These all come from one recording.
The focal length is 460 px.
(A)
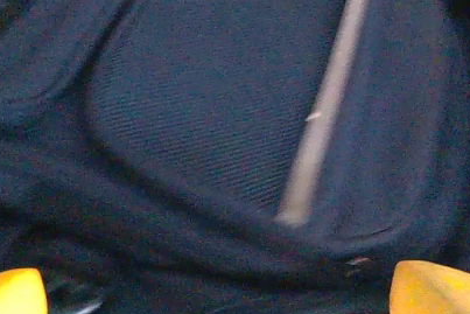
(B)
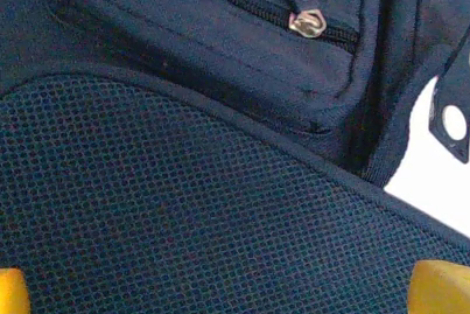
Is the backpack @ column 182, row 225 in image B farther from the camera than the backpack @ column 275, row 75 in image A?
No.
